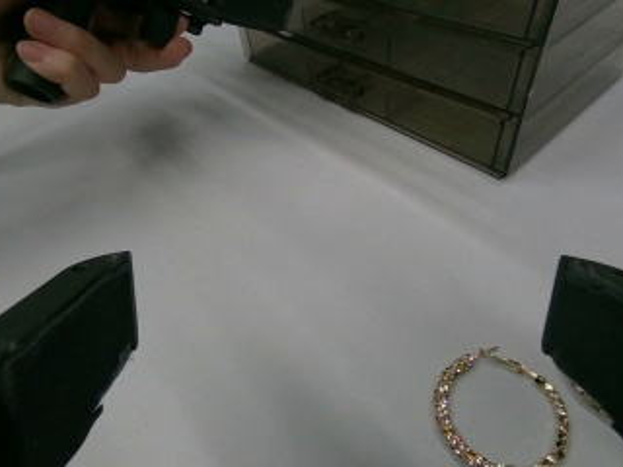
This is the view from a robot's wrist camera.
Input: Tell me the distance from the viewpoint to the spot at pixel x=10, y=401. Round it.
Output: about 5 cm
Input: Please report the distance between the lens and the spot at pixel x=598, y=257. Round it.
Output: about 19 cm
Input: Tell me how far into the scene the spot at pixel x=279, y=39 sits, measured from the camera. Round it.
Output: about 30 cm
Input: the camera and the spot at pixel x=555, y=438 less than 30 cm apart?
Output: yep
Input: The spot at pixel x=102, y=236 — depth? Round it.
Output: about 24 cm
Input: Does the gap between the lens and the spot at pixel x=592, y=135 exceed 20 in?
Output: nope
